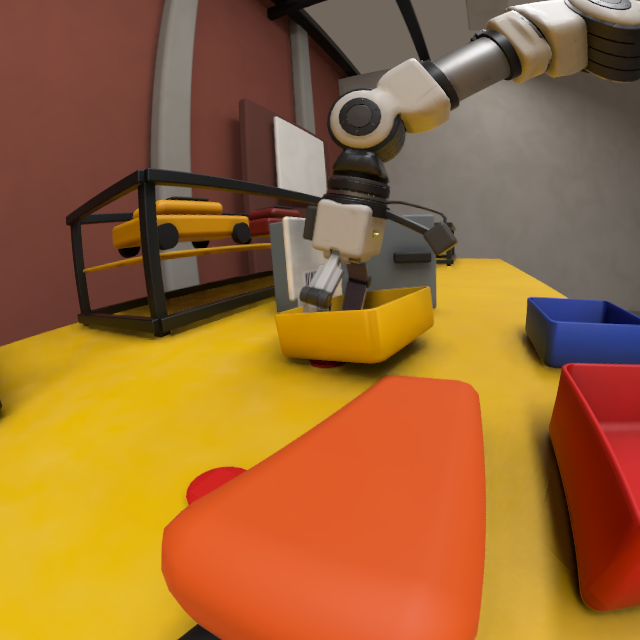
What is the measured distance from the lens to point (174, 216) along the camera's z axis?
0.568 meters

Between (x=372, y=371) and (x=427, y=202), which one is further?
(x=427, y=202)

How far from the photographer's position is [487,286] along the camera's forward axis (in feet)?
2.346

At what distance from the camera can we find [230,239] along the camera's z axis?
2.305 metres

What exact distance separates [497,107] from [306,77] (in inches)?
101.96

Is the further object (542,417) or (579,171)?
(579,171)

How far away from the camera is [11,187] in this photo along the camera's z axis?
85.5 cm

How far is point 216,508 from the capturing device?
0.165 feet

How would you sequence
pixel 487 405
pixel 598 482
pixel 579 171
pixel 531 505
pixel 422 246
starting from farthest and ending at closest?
pixel 579 171, pixel 422 246, pixel 487 405, pixel 531 505, pixel 598 482

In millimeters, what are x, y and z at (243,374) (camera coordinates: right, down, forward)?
(-73, 52, 292)

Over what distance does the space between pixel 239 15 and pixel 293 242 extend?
332.3 cm

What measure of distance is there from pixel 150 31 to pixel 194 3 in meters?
0.455

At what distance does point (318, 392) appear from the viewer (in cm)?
24.6

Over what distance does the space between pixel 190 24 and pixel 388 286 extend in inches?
96.54

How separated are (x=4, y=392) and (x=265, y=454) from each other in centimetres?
35.4

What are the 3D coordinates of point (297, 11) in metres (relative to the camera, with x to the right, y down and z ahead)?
(-0.253, -3.468, 2.345)

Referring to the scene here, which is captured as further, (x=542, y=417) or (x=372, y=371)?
(x=372, y=371)

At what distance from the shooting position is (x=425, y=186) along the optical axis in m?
3.928

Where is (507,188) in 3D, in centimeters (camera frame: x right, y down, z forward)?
(248.3, -174.1, 343.2)

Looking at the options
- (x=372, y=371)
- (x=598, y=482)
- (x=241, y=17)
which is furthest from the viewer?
(x=241, y=17)

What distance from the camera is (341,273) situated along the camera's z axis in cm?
28.8

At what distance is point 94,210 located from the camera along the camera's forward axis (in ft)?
1.570

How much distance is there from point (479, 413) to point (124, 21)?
2.522 metres
